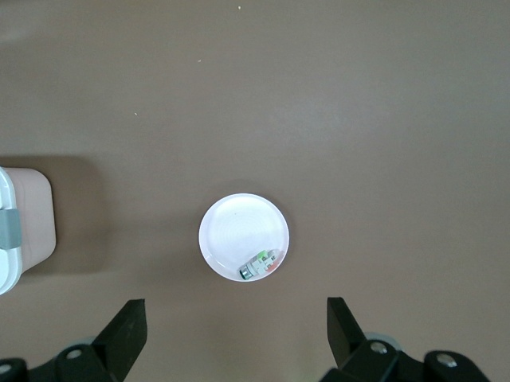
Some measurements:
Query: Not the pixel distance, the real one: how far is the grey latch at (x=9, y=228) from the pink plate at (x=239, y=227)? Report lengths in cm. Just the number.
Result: 39.6
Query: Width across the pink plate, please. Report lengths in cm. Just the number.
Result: 18.4
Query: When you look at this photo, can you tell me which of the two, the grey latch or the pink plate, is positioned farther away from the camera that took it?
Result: pink plate
